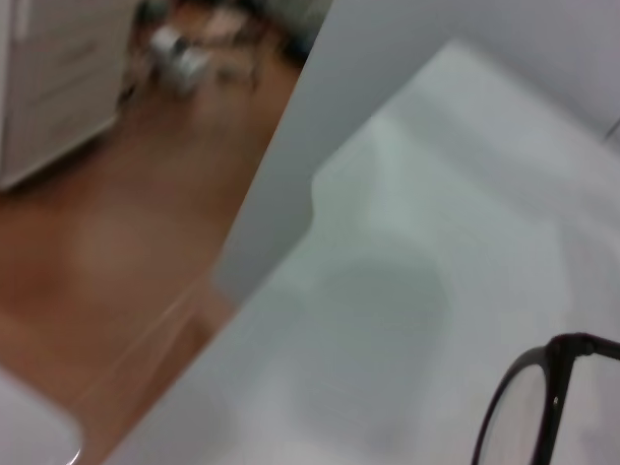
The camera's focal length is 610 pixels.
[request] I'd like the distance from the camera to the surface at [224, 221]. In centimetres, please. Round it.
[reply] 161 centimetres
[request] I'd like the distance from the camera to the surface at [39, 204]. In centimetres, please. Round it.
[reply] 138 centimetres
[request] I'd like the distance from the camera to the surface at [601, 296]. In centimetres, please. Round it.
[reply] 54 centimetres
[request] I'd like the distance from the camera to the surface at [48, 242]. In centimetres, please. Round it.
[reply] 132 centimetres
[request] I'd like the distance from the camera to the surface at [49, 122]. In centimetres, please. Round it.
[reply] 134 centimetres
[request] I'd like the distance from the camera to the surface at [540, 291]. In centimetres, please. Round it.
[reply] 51 centimetres
